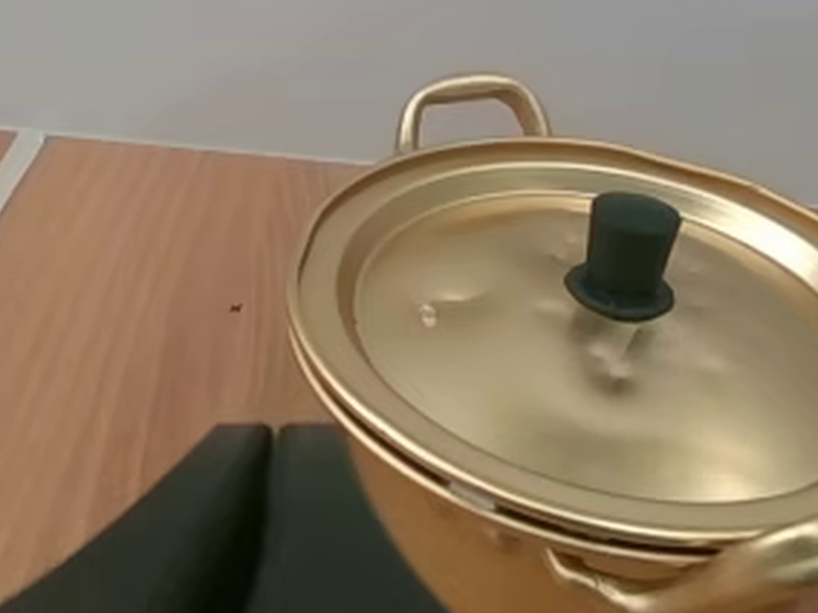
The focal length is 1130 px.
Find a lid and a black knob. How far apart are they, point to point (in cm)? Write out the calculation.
Lid: pixel (614, 342), depth ~ 27.0 cm
Black knob: pixel (620, 281), depth ~ 27.9 cm
Gap across the image ~ 1.4 cm
Depth gap = 27.9 - 27.0 = 0.9 cm
Straight-line distance = sqrt(gap across the image**2 + depth gap**2) = sqrt(1.4**2 + 0.9**2) = 1.7 cm
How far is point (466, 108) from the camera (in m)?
0.486
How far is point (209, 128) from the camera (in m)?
0.494
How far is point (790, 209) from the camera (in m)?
0.339
